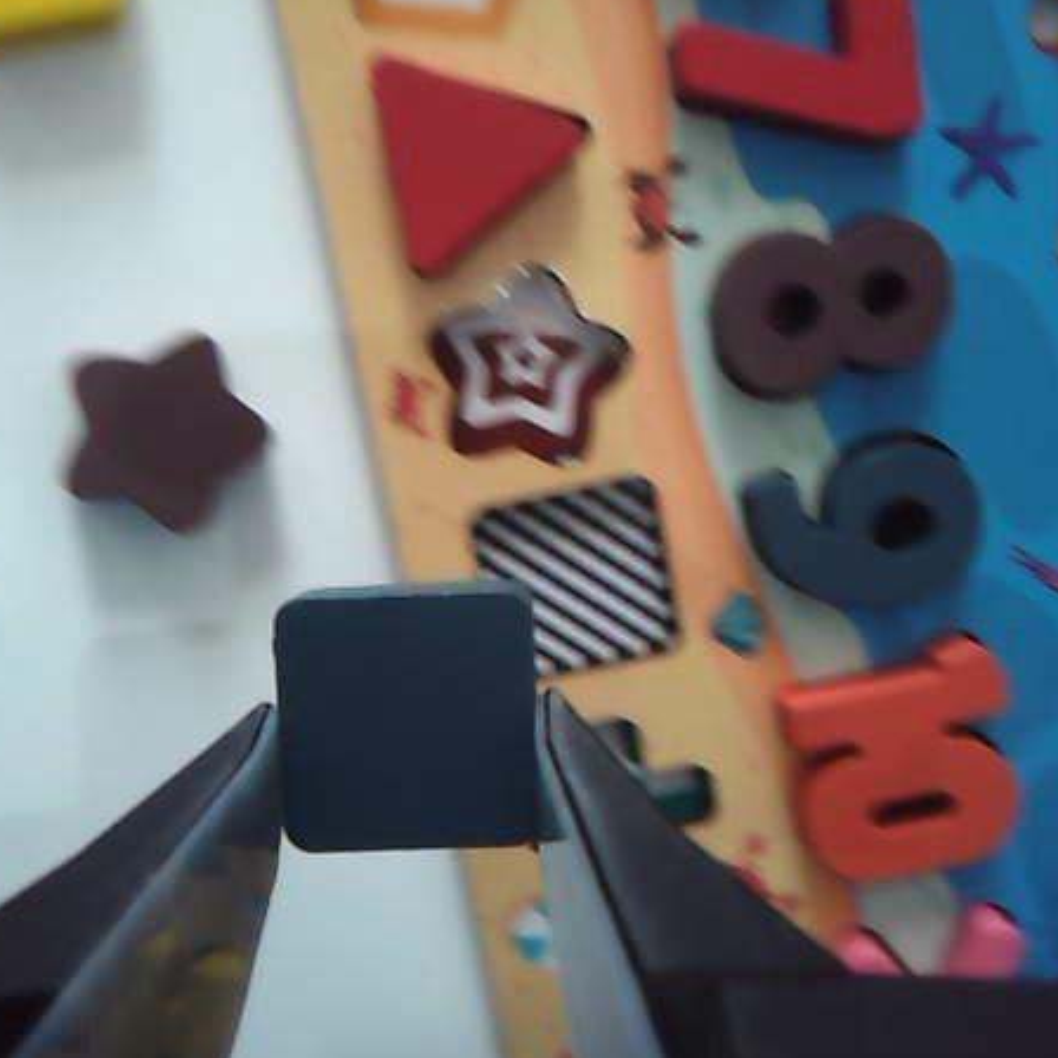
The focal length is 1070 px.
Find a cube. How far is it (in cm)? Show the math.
Position in the image: (405, 719)
Edges: (403, 583), (417, 848)
Apparent size = √((417 - 403)² + (848 - 583)²) = 265 px
Actual size ≈ 3.3 cm
Distance = focal length · actual size / apparent size = 1070 · 3.3 / 265 = 13.3 cm
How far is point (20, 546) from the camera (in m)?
0.182
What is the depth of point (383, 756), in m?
0.134
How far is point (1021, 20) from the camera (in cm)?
18.0
